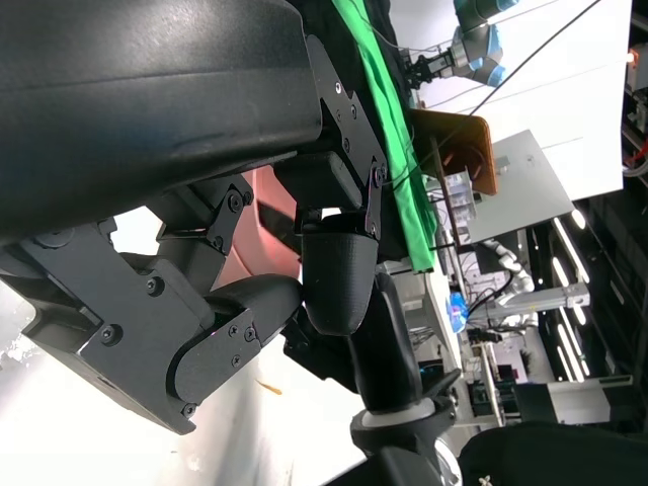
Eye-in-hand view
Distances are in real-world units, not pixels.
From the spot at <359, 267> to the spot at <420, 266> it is 42.4 inches.
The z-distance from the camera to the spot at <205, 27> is 2.7 inches.
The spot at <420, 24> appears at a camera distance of 62.8 inches.
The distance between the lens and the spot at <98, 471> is 8.0 inches.
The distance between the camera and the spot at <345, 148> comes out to 4.6 inches.
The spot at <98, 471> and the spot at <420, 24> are 69.9 inches apart.
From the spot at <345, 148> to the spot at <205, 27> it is 2.3 inches.
